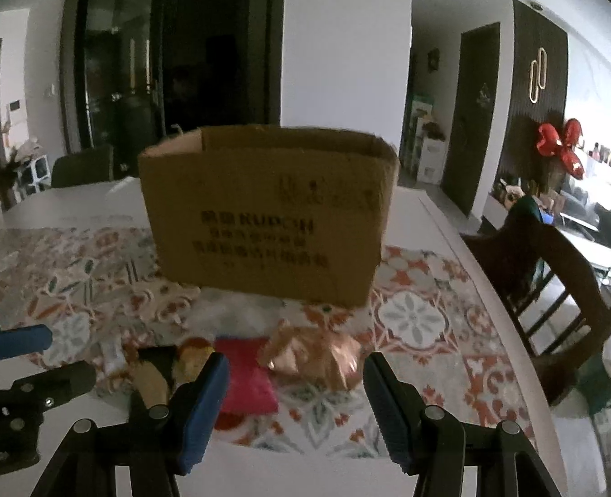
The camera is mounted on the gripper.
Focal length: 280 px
> Given 8 centimetres, is the spot at pixel (281,436) nearer the camera than that? Write 1 for yes and 0 for no.
0
> Along the viewing direction, how far away is the spot at pixel (142,313) (centimeters)? Just the number.
25.3
> Depth comparison between the spot at pixel (85,289) and the spot at pixel (397,131): which is farther?
spot at pixel (397,131)
